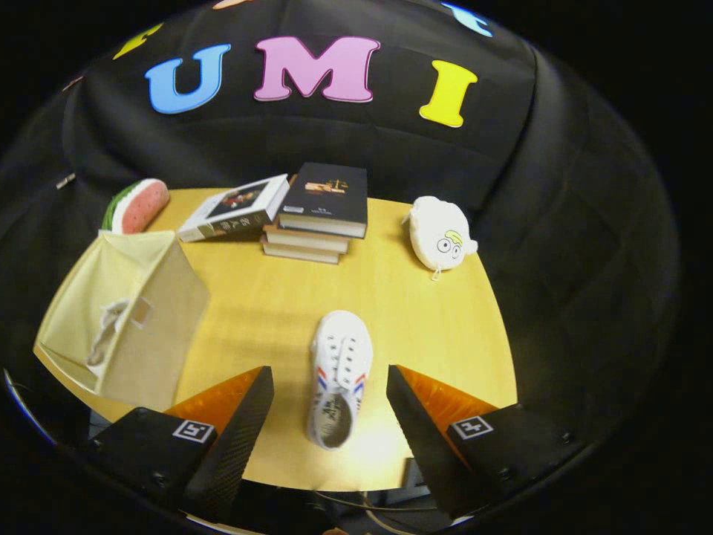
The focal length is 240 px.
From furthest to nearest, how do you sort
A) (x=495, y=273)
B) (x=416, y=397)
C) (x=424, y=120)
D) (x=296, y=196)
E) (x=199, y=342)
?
(x=495, y=273), (x=424, y=120), (x=296, y=196), (x=199, y=342), (x=416, y=397)

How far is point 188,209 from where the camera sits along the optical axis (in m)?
0.599

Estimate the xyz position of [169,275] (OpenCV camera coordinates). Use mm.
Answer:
(-258, 10, 267)

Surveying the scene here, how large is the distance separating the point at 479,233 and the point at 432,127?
56.6cm

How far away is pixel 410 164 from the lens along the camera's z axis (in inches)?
29.68

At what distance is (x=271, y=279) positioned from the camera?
453 mm

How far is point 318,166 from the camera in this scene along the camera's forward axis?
0.589m

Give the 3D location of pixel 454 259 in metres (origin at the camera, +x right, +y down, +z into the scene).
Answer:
(0.209, -0.020, 0.489)

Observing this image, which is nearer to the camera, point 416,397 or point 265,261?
point 416,397

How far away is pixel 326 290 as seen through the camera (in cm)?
45.0

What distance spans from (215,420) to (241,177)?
0.860 meters

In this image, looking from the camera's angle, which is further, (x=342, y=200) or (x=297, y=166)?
(x=297, y=166)

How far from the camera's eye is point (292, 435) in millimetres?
264

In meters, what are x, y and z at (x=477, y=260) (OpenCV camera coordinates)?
(0.311, -0.023, 0.569)

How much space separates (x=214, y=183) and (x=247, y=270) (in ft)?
1.742

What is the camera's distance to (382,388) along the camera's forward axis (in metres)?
0.327

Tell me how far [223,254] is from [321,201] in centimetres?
25.2

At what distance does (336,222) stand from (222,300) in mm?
270

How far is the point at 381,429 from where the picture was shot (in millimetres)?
279

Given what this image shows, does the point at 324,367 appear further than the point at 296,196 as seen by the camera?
No

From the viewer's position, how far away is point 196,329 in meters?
0.348

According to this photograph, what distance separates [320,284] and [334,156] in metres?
0.517

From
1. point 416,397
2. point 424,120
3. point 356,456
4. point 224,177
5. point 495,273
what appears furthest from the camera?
point 495,273
